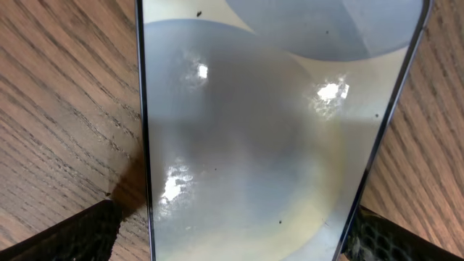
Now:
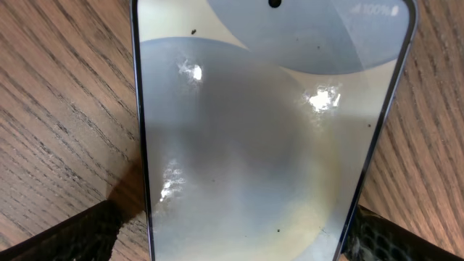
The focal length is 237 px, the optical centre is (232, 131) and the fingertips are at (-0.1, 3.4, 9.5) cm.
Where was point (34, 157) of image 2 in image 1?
[25, 149]
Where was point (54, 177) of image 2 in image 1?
[46, 169]
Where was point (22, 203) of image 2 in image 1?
[18, 196]
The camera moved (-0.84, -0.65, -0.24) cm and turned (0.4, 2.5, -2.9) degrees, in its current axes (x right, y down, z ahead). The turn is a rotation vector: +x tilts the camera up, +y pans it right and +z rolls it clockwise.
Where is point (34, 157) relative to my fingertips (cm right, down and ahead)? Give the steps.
In image 1: (25, 149)
Lens distortion: small
With the camera's turn undone = (25, 149) rotated by (-0.4, -2.5, 2.9) degrees = (5, 140)
Disparity in x = 5 - 34 = -29 px
Pixels from centre = 5 - 232 = -227 px
Depth = (focal length · move right - pixels from centre · move ahead) / disparity = (237 · (-0.84) - (-227) · (-0.24)) / (-29) = (-199.08 - 54.48) / (-29) = -253.56 / (-29) = 8.7 cm
Right of the camera ≈ -7.4 cm
Down from the camera ≈ 1.0 cm
Offset = (right, down, depth) - fingertips = (-7.4, 1.0, 8.7) - (-0.1, 3.4, 9.5) = (-7.3, -2.4, -0.8) cm
Between the fingers? no
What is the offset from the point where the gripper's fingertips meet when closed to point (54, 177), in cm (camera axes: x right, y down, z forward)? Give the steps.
In image 1: (46, 169)
Lens distortion: small
With the camera's turn undone = (46, 169) rotated by (-0.4, -2.5, 2.9) degrees = (27, 162)
Disparity in x = 27 - 54 = -27 px
Pixels from centre = 27 - 232 = -205 px
Depth = (focal length · move right - pixels from centre · move ahead) / disparity = (237 · (-0.84) - (-205) · (-0.24)) / (-27) = (-199.08 - 49.2) / (-27) = -248.28 / (-27) = 9.2 cm
Right of the camera = (x - centre x) · depth / focal length = (54 - 232) · 9.2 / 237 = -6.9 cm
Down from the camera = (y - centre y) · depth / focal length = (177 - 131) · 9.2 / 237 = 1.8 cm
Offset = (right, down, depth) - fingertips = (-6.9, 1.8, 9.2) - (-0.1, 3.4, 9.5) = (-6.8, -1.6, -0.3) cm
Between the fingers? no
